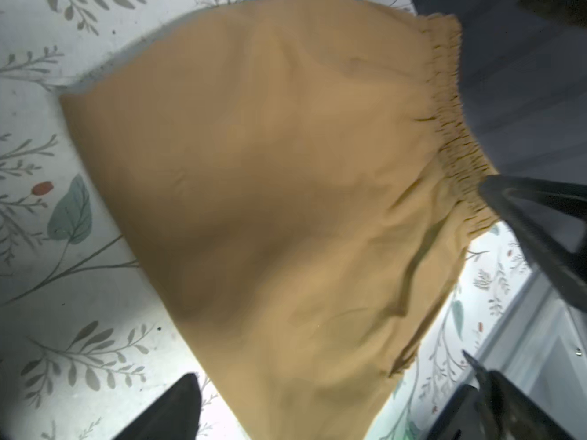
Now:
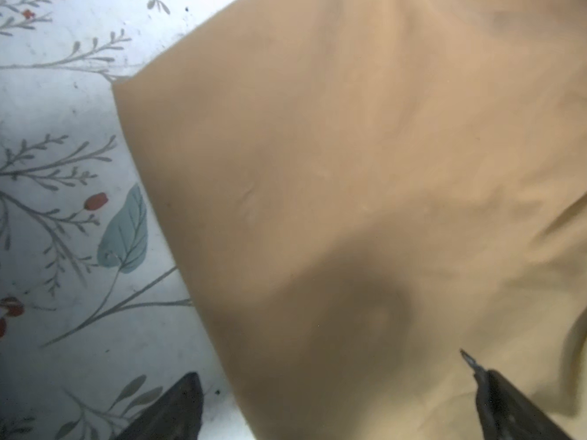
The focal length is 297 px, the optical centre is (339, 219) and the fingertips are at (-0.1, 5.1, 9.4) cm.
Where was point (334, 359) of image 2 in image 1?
[249, 295]
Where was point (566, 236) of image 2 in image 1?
[406, 208]
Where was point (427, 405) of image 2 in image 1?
[315, 323]
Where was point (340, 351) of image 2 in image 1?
[253, 290]
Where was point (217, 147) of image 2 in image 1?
[153, 147]
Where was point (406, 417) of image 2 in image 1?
[301, 330]
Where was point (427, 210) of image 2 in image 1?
[313, 192]
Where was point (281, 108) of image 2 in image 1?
[201, 120]
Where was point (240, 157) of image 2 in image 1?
[172, 154]
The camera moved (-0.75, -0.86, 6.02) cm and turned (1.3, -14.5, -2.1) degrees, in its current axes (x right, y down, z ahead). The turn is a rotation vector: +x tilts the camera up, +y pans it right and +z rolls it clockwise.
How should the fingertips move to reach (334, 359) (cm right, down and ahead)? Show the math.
Same point in image 1: (249, 295)
Lens distortion: small
With the camera's turn undone = (249, 295) rotated by (-1.3, 14.5, 2.1) degrees = (324, 297)
Parallax in y = 297 - 359 = -62 px
Pixels from centre = 297 - 219 = 78 px
Depth = (focal length * move down - pixels from centre * move ahead) / parallax = (297 * (-0.86) - 78 * 6.02) / (-62) = (-255.42 - 469.56) / (-62) = -724.98 / (-62) = 11.7 cm
Right of the camera ~ -0.2 cm
Down from the camera ~ 5.2 cm
Offset = (right, down, depth) - fingertips = (-0.2, 5.2, 11.7) - (-0.1, 5.1, 9.4) = (-0.1, 0.1, 2.3) cm
Is that point where the fingertips would close? no
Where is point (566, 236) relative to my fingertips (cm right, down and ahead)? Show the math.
Same point in image 1: (406, 208)
Lens distortion: small
With the camera's turn undone = (406, 208) rotated by (-1.3, 14.5, 2.1) degrees = (492, 218)
Parallax in x = 492 - 566 = -74 px
Pixels from centre = 492 - 339 = 153 px
Depth = (focal length * move right - pixels from centre * move ahead) / parallax = (297 * (-0.75) - 153 * 6.02) / (-74) = (-222.75 - 921.06) / (-74) = -1143.81 / (-74) = 15.5 cm
Right of the camera = (x - centre x) * depth / focal length = (566 - 339) * 15.5 / 297 = 11.8 cm
Down from the camera = (y - centre y) * depth / focal length = (236 - 219) * 15.5 / 297 = 0.9 cm
Offset = (right, down, depth) - fingertips = (11.8, 0.9, 15.5) - (-0.1, 5.1, 9.4) = (11.9, -4.2, 6.1) cm
Is that point where the fingertips would close? no
